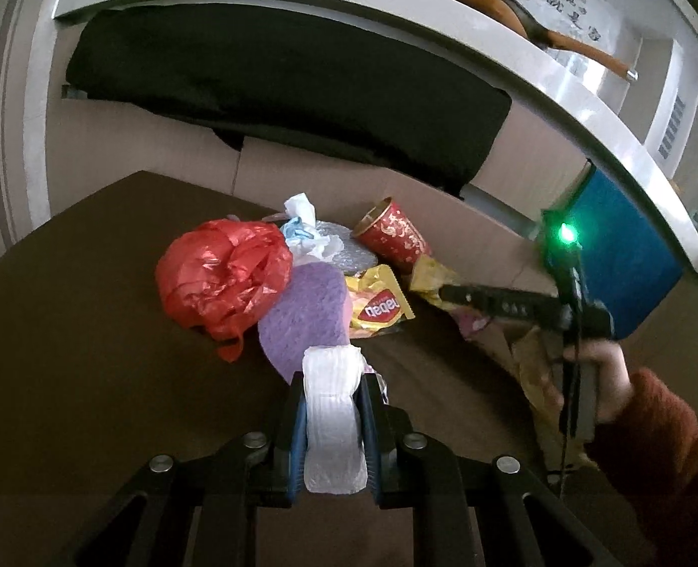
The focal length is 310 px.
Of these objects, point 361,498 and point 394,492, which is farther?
point 361,498

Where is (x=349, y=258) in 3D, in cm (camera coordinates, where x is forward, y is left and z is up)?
(35.1, 0.0, 2.8)

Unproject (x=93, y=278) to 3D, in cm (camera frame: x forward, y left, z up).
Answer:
(19.9, 21.9, 0.8)

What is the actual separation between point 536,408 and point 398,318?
20.9 cm

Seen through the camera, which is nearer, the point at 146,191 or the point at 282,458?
the point at 282,458

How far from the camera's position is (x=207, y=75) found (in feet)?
0.937

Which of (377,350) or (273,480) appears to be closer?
(273,480)

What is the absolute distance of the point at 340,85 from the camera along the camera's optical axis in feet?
0.974

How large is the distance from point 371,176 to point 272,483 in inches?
14.58

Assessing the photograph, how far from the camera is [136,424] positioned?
0.136 metres

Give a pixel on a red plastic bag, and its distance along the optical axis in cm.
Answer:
[224,277], 18.6 cm

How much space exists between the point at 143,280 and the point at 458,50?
1.355 feet

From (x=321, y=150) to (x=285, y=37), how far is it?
0.153 meters

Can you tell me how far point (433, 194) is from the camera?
1.249 ft

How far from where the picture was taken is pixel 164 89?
0.951 ft

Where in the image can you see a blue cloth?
[633,262]

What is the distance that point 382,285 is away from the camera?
30.8 centimetres

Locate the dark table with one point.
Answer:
[56,363]

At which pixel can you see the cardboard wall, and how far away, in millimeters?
(332, 172), 380 millimeters

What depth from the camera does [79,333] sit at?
158 millimetres

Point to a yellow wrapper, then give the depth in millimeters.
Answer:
[377, 305], 289 millimeters

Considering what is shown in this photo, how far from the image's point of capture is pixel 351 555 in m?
0.124

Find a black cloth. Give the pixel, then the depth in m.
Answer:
(282, 87), 0.298 m
